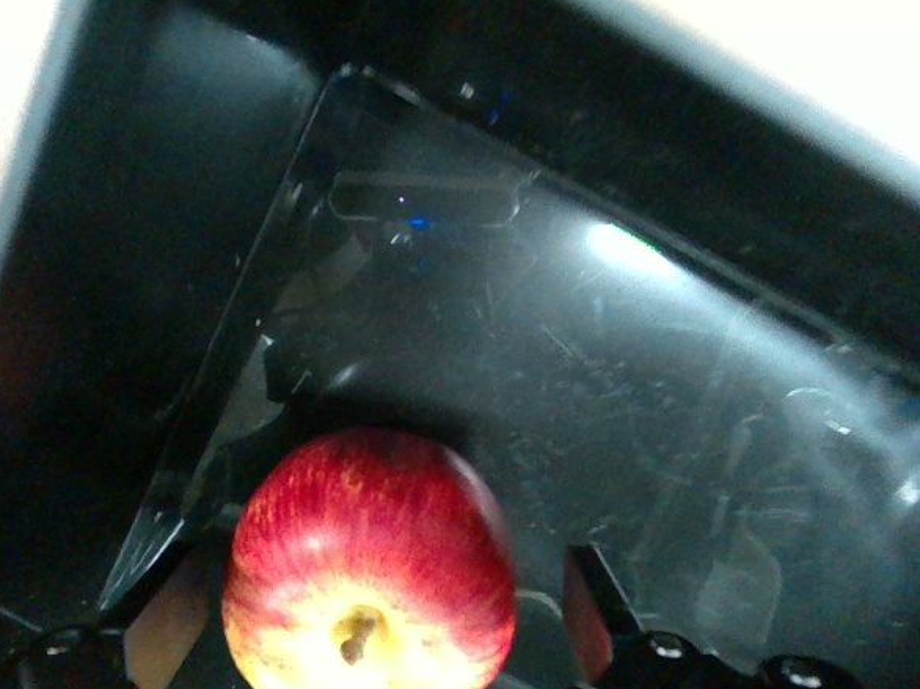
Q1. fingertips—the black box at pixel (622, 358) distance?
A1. approx. 9.4 cm

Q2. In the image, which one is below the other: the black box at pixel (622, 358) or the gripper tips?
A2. the gripper tips

